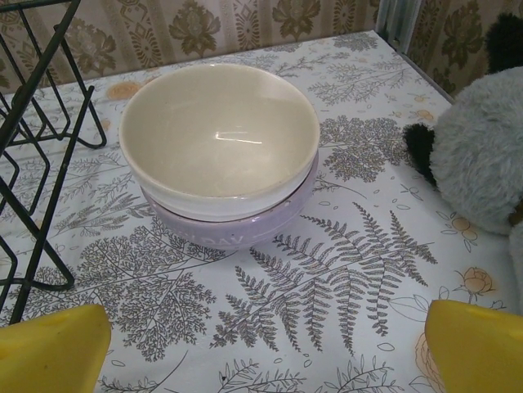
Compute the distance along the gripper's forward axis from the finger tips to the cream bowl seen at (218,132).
The fingertips would draw even with the cream bowl seen at (218,132) after a forward move of 0.16 m.
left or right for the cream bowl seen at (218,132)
The side of the gripper that the cream bowl seen at (218,132) is on is the left.
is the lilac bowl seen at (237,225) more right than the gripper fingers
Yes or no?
No
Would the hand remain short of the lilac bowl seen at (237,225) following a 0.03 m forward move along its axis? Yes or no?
Yes
